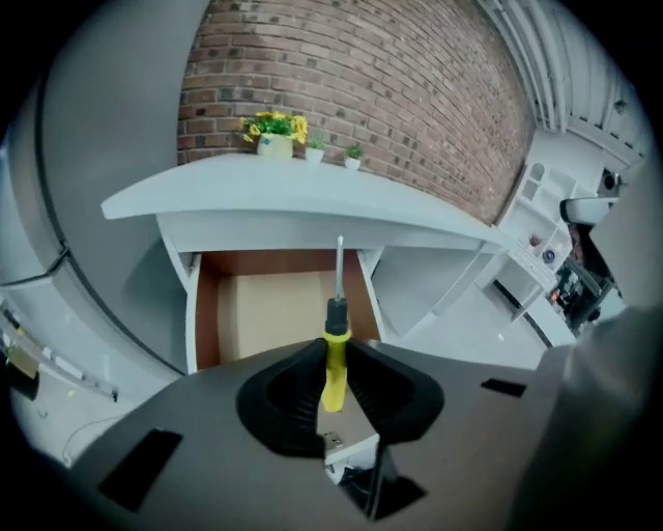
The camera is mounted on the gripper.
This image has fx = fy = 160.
the open wooden drawer located at column 270, row 312 camera distance:
289 millimetres.
closest to lens, the yellow flower pot located at column 275, row 133 or the screwdriver located at column 334, row 348:
The screwdriver.
pixel column 437, row 169 depth estimate:
797 millimetres.
pixel column 399, row 163 depth estimate:
707 millimetres.
